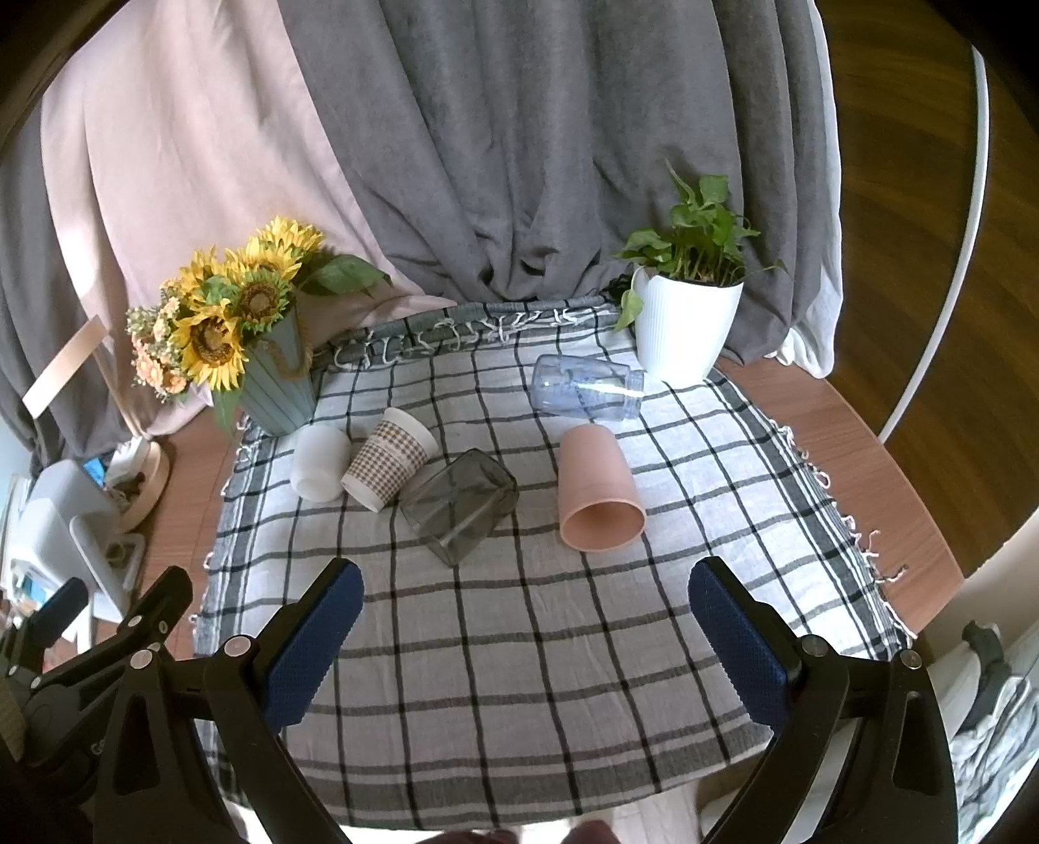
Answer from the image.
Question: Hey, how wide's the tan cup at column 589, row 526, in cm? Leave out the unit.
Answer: 6.6

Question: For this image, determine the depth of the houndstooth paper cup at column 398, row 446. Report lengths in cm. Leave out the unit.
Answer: 38.6

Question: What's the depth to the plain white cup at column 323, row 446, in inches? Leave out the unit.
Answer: 15.4

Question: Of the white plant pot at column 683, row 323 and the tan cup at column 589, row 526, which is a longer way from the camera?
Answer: white plant pot

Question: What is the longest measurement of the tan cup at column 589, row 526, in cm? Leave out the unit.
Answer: 11.9

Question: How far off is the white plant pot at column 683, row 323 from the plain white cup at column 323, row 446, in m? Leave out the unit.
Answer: 0.432

